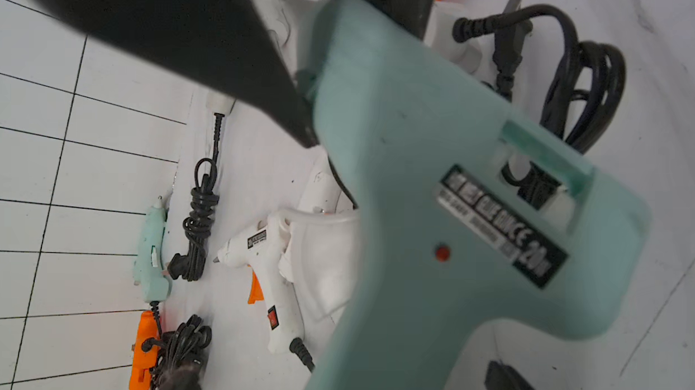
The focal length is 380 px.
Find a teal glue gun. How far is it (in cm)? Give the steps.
Pixel: (149, 276)
Edge pixels: (147, 211), (153, 302)
Apparent size = sqrt((153 - 147)^2 + (302 - 211)^2) = 91 px
True size ≈ 11.4 cm
Distance from the camera = focal length * true size / apparent size = 380 * 11.4 / 91 = 47.6 cm
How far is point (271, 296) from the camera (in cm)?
28.2
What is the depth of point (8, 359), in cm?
45.3
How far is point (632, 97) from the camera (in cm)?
16.1
